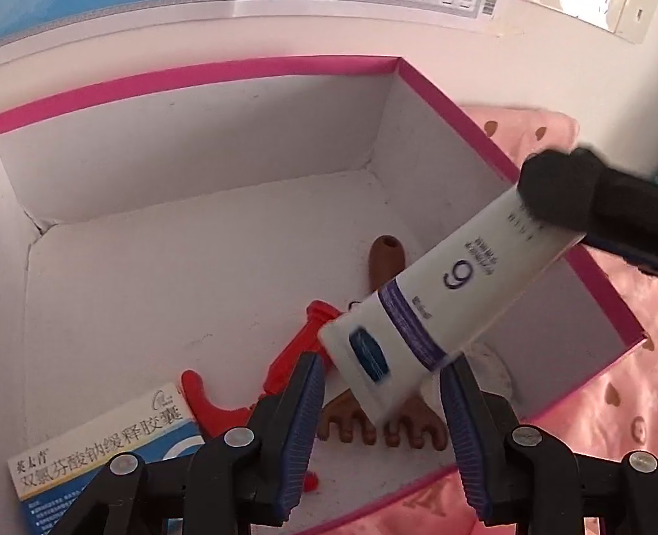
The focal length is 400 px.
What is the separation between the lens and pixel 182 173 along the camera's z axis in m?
0.267

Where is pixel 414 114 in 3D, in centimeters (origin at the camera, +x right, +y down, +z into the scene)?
(5.7, -10.4, 25.1)

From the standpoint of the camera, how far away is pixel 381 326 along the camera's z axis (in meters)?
0.111

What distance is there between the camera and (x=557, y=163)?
73mm

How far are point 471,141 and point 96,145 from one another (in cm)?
23.7

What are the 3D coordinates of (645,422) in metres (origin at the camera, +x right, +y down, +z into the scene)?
(0.222, 0.115, 0.201)

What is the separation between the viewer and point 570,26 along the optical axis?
306 millimetres

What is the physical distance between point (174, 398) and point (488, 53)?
37.5 centimetres

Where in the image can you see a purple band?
[411, 327]

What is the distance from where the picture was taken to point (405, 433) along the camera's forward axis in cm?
19.8

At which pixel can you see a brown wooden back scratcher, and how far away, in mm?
(384, 258), 256 mm

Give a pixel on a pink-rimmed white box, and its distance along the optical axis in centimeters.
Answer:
(187, 79), 21.5 centimeters

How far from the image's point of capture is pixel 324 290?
9.89 inches

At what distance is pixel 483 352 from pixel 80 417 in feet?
0.784

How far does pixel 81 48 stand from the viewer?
19.9cm

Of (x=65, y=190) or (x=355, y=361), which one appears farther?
(x=65, y=190)

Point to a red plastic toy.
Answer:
[285, 368]

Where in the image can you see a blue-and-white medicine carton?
(104, 451)

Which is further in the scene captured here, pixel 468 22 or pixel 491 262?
pixel 468 22

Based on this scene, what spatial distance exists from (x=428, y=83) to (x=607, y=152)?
18.60 inches

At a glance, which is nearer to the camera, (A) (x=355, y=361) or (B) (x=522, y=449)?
(B) (x=522, y=449)

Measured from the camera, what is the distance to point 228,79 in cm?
22.5
